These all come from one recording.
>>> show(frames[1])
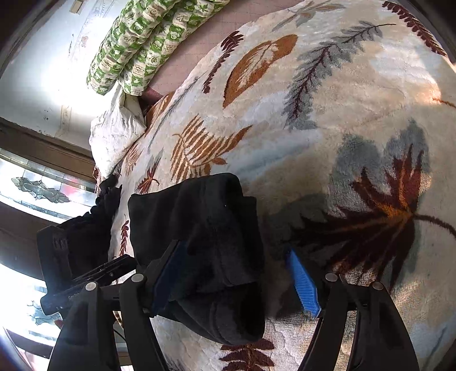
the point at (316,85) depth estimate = 13.8 centimeters
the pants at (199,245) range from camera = 12.5 centimeters
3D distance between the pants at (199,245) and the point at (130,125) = 55.2 centimeters
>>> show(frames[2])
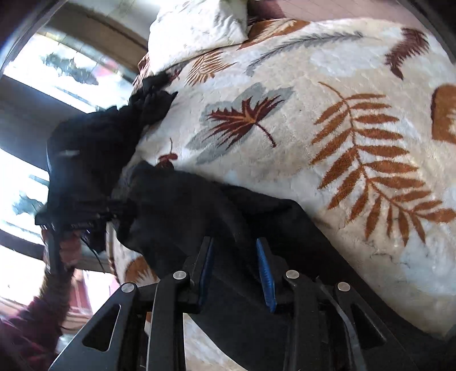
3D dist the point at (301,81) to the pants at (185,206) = 21.1 centimeters
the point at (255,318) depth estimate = 12.4 centimeters
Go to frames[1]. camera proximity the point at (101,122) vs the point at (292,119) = the point at (292,119)
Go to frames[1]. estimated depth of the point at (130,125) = 48.4 centimeters
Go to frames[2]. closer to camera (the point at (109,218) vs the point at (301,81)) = the point at (301,81)
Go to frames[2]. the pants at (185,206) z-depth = 18.2 centimeters
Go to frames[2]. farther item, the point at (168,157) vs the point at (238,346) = the point at (168,157)
